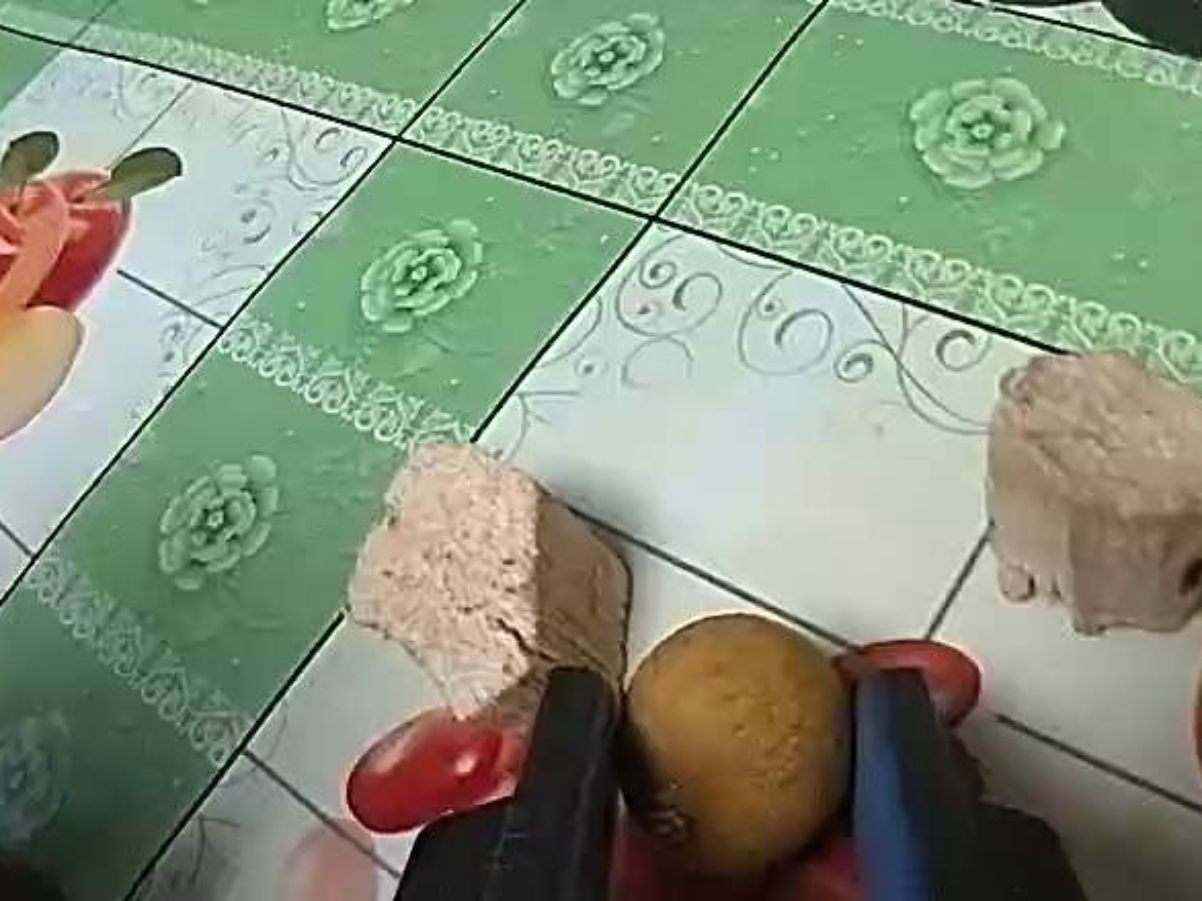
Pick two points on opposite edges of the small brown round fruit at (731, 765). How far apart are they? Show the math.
Physical size ≈ 2.6 cm
Edge pixels: (714, 878), (756, 614)
Size in the image = √((756 - 714)² + (878 - 614)²) = 267 px
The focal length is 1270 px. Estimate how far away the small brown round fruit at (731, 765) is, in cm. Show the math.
Depth = focal length · physical size / size in the image = 1270 · 2.6 / 267 = 12.4 cm
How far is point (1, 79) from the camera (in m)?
0.29
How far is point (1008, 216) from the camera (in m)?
0.17
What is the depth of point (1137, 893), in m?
0.11
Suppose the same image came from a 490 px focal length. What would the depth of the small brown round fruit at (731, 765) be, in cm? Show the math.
Depth = focal length · physical size / size in the image = 490 · 2.6 / 267 = 4.8 cm
